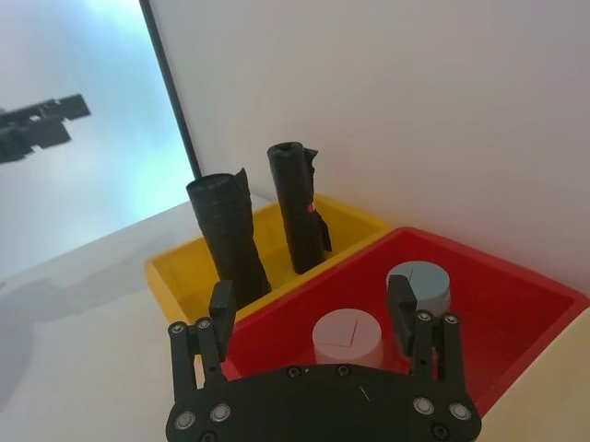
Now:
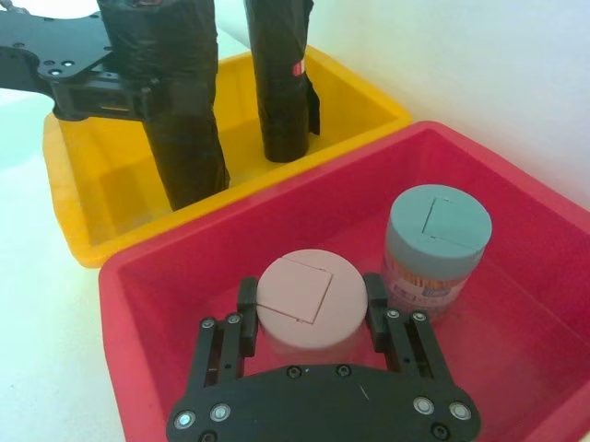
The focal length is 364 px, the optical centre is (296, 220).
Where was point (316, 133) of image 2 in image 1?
[329, 250]
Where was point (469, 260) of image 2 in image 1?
[440, 300]
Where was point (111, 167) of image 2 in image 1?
[182, 295]
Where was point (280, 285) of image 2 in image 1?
[324, 327]
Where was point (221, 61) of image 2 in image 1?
[254, 211]
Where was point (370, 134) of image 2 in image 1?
[365, 241]
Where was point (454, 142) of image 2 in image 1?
[421, 236]
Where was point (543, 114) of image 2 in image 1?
[470, 210]
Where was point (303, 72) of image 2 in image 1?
[314, 209]
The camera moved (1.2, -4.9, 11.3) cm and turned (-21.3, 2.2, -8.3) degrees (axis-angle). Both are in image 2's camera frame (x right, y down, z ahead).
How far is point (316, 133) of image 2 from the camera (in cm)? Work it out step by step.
In image 1: (329, 250)
Lens distortion: small
Corrected for the turn = (329, 250) rotated by (21.3, -2.2, 8.3) degrees = (321, 116)
Disparity in y = 116 - 133 = -17 px
Pixels from centre = 116 - 220 = -104 px
Depth = (focal length * move down - pixels from centre * move ahead) / disparity = (364 * (-4.9) - (-104) * 11.3) / (-17) = (-1783.6 - (-1175.2)) / (-17) = -608.4 / (-17) = 35.8 cm
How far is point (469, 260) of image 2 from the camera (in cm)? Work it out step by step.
In image 1: (440, 300)
Lens distortion: small
Corrected for the turn = (440, 300) rotated by (21.3, -2.2, 8.3) degrees = (418, 182)
Disparity in y = 182 - 260 = -78 px
Pixels from centre = 182 - 220 = -38 px
Depth = (focal length * move down - pixels from centre * move ahead) / disparity = (364 * (-4.9) - (-38) * 11.3) / (-78) = (-1783.6 - (-429.4)) / (-78) = -1354.2 / (-78) = 17.4 cm
